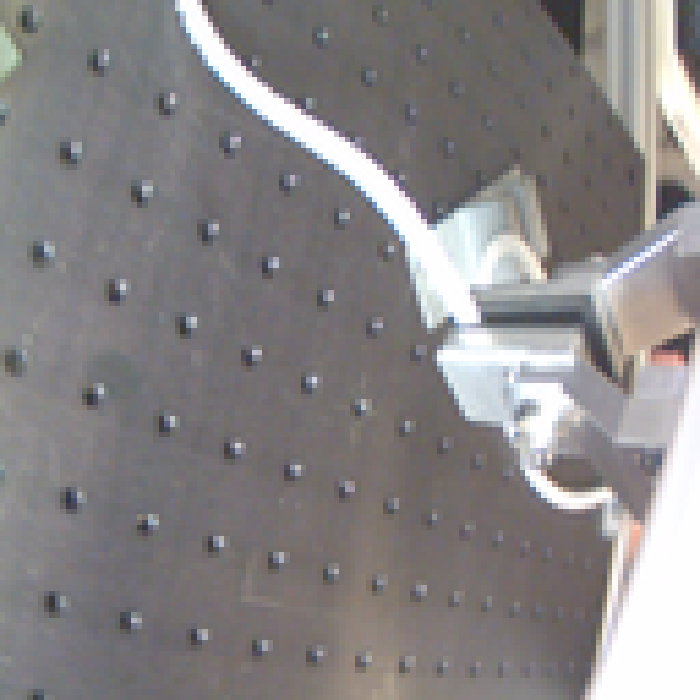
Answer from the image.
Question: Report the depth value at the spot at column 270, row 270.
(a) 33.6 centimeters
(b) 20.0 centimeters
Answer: b

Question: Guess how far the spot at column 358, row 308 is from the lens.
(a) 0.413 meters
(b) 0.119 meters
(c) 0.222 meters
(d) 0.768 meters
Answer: c

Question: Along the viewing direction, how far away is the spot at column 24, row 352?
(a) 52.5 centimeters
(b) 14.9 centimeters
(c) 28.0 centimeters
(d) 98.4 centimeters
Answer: b

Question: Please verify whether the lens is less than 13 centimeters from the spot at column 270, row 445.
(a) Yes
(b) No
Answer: b

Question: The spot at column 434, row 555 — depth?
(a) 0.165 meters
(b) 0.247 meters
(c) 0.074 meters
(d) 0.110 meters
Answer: b

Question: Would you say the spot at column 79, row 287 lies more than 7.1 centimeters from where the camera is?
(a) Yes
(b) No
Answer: a

